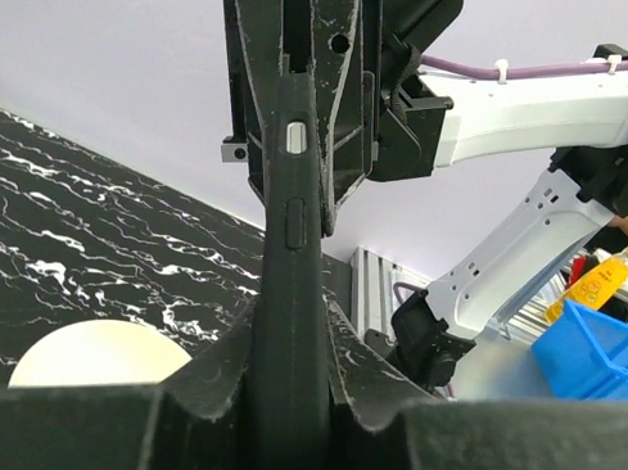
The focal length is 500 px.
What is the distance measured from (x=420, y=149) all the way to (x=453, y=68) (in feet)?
0.30

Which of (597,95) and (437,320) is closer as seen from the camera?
(597,95)

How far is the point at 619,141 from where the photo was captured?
1.395 feet

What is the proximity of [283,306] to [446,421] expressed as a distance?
0.164 feet

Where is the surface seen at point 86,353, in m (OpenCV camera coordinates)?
(-0.197, 0.103, 0.425)

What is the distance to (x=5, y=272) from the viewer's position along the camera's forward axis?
51.3 cm

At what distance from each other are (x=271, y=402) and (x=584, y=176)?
470mm

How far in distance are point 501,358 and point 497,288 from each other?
0.36 m

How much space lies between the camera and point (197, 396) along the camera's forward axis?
75 mm

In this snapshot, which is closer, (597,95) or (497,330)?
(597,95)

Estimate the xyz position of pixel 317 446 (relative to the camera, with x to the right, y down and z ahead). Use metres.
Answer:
(0.001, 0.030, 0.070)

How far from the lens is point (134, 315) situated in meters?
0.55

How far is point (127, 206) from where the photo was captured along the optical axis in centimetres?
69.0

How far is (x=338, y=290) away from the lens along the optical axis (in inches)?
31.05

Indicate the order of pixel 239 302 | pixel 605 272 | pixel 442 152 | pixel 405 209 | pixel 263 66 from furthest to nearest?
pixel 605 272 → pixel 405 209 → pixel 239 302 → pixel 442 152 → pixel 263 66

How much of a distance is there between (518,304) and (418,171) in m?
0.65

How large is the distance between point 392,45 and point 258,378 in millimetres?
275

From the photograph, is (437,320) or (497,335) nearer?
(437,320)

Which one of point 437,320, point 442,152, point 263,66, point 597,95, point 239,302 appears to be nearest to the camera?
point 263,66

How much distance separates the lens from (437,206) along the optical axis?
0.86 m

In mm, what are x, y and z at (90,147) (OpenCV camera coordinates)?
(-346, -136, 768)

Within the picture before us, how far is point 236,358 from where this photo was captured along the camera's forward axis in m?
0.10

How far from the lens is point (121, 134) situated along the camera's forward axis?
812mm
